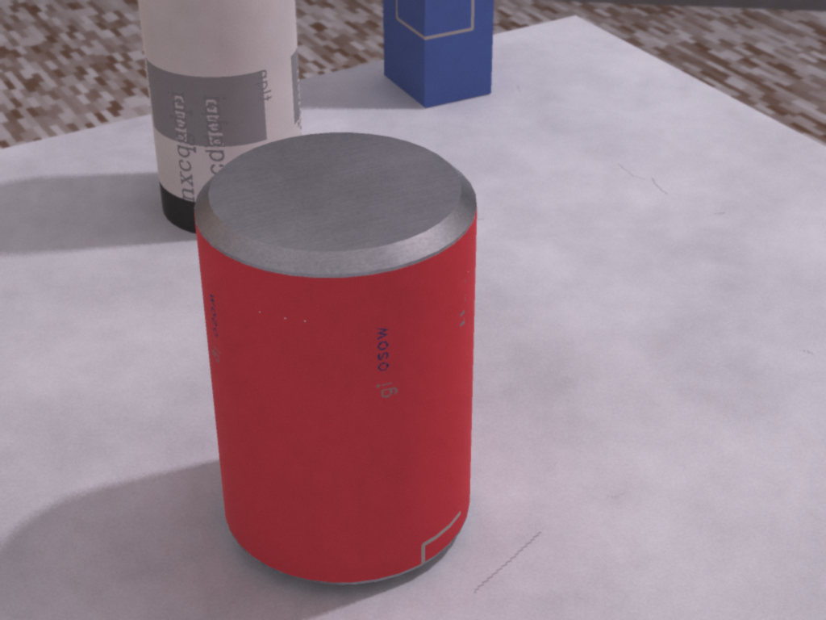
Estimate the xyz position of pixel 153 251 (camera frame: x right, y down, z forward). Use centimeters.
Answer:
(-10.3, -2.3, 54.9)

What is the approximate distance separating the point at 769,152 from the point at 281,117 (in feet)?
0.742

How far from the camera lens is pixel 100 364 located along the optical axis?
48.3 centimetres

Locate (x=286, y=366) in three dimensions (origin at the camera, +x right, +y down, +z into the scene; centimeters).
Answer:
(-3.2, 1.4, 34.7)

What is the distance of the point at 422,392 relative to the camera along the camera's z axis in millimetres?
359

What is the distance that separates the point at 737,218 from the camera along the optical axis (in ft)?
1.869

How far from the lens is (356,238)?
0.337m

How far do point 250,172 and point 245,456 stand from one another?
3.02 inches

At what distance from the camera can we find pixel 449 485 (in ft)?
1.268

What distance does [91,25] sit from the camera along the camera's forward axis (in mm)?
2981

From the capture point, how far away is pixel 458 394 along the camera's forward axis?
374 millimetres

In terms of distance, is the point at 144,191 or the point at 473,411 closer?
the point at 473,411

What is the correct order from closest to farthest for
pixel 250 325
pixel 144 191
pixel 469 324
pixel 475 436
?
pixel 250 325
pixel 469 324
pixel 475 436
pixel 144 191

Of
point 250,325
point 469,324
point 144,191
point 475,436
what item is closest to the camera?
point 250,325

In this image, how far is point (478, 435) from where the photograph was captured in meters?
0.449

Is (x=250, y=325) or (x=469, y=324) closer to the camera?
(x=250, y=325)

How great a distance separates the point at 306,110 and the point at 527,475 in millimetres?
286

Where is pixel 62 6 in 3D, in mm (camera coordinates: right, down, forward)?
(-785, -680, 3080)

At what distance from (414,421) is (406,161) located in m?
0.070

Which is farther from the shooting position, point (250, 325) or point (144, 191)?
point (144, 191)

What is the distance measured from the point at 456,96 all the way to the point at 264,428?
0.337 meters

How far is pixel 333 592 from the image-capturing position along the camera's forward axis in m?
0.389

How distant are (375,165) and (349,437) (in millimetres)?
73
